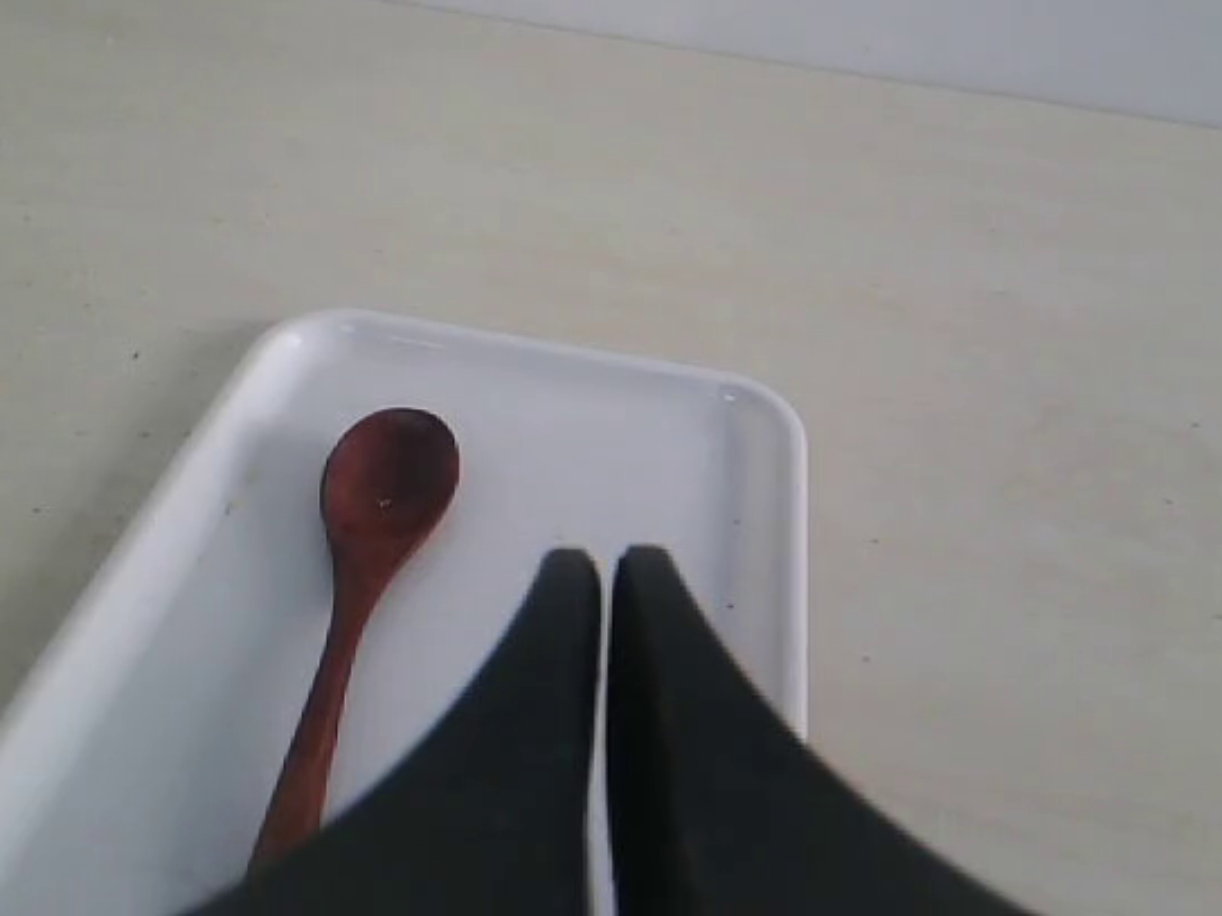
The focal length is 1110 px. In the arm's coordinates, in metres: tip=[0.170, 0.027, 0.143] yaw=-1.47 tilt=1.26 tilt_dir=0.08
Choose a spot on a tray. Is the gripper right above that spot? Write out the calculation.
Tray: pixel (583, 401)
Going straight down, the gripper lands: below the picture
Gap right in the picture ≈ 0.000 m
Gap up in the picture ≈ 0.224 m
Picture right, in the arm's axes = (cos(yaw), sin(yaw)) = (cos(-1.47), sin(-1.47)) = (0.101, -0.995)
Picture up, in the arm's axes = (-sin(yaw), cos(yaw)) = (0.995, 0.101)
Move = gap right * picture right + gap up * picture up = 0.000 * (0.101, -0.995) + 0.224 * (0.995, 0.101) = (0.223, 0.023) m
Target = tip + move = (0.170, 0.027) + (0.223, 0.023) = (0.393, 0.050) m
Distance to move = sqrt(0.223^2 + 0.023^2) = 0.224 m
Lined up (within 0.02 m)? 0.224 >= 0.02, so no
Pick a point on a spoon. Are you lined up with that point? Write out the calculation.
Spoon: pixel (367, 557)
Going straight down, the gripper lands: below the picture
Gap right in the picture ≈ -0.062 m
Gap up in the picture ≈ 0.141 m
Picture right, in the arm's axes = (cos(yaw), sin(yaw)) = (cos(-1.47), sin(-1.47)) = (0.101, -0.995)
Picture up, in the arm's axes = (-sin(yaw), cos(yaw)) = (0.995, 0.101)
Move = gap right * picture right + gap up * picture up = -0.062 * (0.101, -0.995) + 0.141 * (0.995, 0.101) = (0.134, 0.076) m
Target = tip + move = (0.170, 0.027) + (0.134, 0.076) = (0.304, 0.103) m
Distance to move = sqrt(0.134^2 + 0.076^2) = 0.154 m
Lined up (within 0.02 m)? 0.154 >= 0.02, so no
